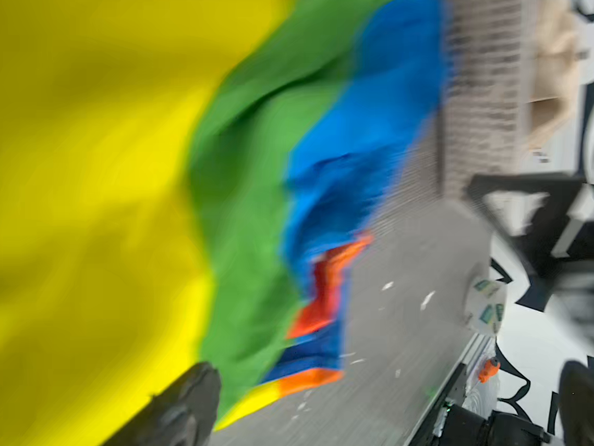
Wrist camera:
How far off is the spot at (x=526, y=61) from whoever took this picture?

Depth: 27.0 centimetres.

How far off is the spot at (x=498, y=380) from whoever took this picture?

Depth: 72.1 centimetres.

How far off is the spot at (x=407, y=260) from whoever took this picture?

Depth: 38.5 centimetres.

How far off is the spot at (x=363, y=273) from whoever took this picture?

Depth: 32.6 centimetres.

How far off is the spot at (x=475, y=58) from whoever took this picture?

Depth: 31.9 centimetres.

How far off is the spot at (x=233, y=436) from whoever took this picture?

Depth: 25.3 centimetres.

